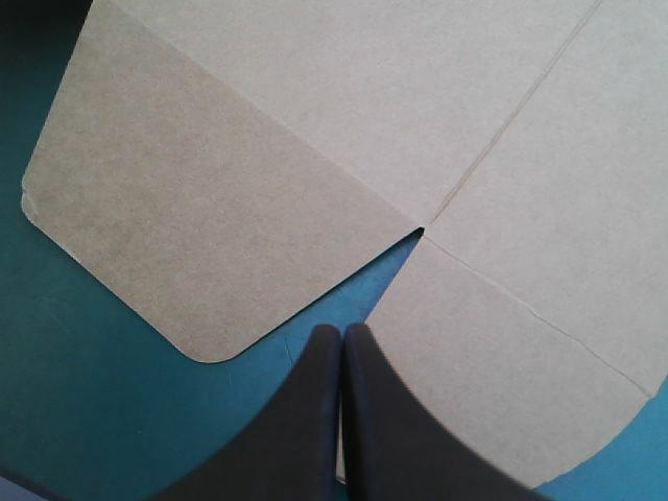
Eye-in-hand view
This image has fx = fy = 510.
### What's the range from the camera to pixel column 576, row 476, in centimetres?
18.1cm

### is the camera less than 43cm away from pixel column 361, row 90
Yep

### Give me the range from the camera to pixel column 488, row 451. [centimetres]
18.4cm

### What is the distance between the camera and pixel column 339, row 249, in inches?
8.1in

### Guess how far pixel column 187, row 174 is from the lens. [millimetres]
217mm

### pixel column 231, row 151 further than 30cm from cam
Nope

